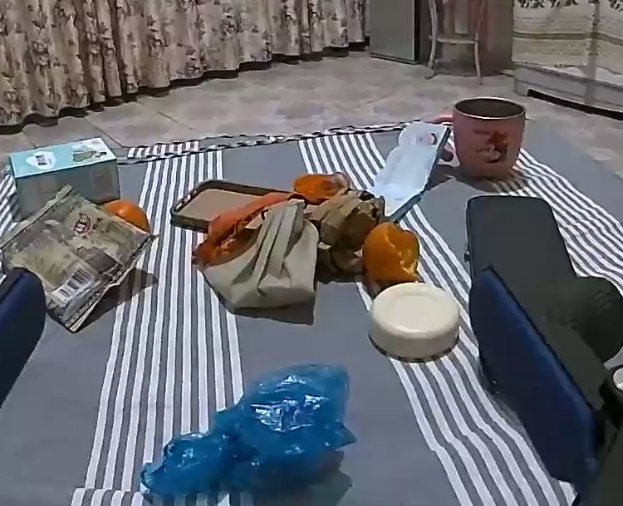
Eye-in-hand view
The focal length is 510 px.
How far is the white round lid located at [416, 321] from me, looking through this camera? Answer in mm. 325 mm
Tell me which of the whole orange located at [127, 215] and the white packet located at [408, 165] is more distant from the lens. The white packet
Tell me whether the crumpled blue plastic bag located at [254, 435] is closer to the camera than the crinkled snack wrapper located at [76, 253]. Yep
Depth-wise, which is further back, the teal tissue box located at [65, 169] or the surface at [265, 70]? The surface at [265, 70]
Along the viewing direction, how far away is the surface at [449, 172]? Answer in mm. 524 mm
Please tell me the depth of the surface at [41, 419] as seen from the camera. Answer in mm. 270 mm
Which has more distance from the camera: the surface at [331, 29] or the surface at [136, 375]? The surface at [331, 29]
Calculate the distance from the crinkled snack wrapper located at [76, 253] to the white packet located at [408, 165]. Answer in mm. 321 mm
